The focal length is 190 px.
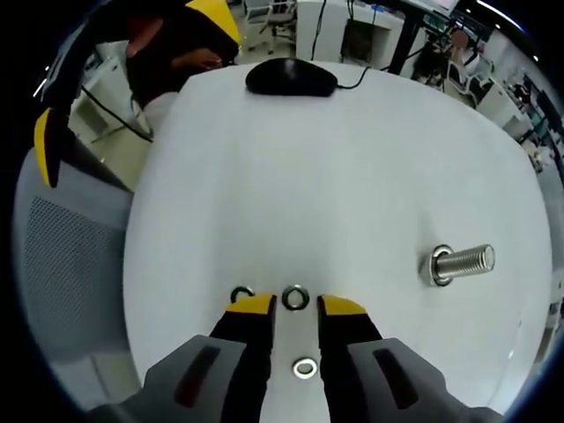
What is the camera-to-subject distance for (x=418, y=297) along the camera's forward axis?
0.115 meters

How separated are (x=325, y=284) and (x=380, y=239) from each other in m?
0.055

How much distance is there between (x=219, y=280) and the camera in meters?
0.125

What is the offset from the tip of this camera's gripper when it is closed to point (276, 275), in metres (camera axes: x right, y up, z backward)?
(-0.012, 0.020, 0.000)

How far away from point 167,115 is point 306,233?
0.235 metres

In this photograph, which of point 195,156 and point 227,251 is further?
point 195,156

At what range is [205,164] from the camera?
15.6 centimetres

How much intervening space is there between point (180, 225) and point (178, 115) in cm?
15.0

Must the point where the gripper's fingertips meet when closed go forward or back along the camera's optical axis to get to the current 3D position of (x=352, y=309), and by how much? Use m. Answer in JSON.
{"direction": "back", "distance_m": 0.043}

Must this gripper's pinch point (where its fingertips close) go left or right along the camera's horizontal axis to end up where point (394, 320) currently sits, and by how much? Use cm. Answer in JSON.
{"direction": "right", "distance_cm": 7.8}

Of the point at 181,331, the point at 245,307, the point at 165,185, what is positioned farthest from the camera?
the point at 165,185

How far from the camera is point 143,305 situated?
115 millimetres

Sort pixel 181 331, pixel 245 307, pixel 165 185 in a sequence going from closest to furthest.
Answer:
pixel 245 307, pixel 181 331, pixel 165 185

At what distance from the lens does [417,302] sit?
114 millimetres

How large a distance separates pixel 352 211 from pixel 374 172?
46 millimetres

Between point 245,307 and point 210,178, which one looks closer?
point 245,307

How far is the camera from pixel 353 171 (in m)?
0.151

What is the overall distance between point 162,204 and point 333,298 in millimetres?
160

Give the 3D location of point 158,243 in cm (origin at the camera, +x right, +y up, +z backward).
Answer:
(-11.3, -2.5, -13.3)

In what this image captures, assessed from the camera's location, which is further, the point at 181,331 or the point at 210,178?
the point at 210,178

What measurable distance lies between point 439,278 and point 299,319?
0.111m

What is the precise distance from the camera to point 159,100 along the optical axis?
1.585ft

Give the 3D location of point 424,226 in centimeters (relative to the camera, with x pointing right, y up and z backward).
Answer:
(12.0, -0.9, -13.4)

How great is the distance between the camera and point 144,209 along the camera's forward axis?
0.144m

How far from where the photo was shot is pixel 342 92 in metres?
0.188

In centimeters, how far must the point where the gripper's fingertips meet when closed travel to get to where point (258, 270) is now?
3.4

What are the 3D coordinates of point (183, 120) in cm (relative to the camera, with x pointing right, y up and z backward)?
(-12.7, 11.5, -18.0)
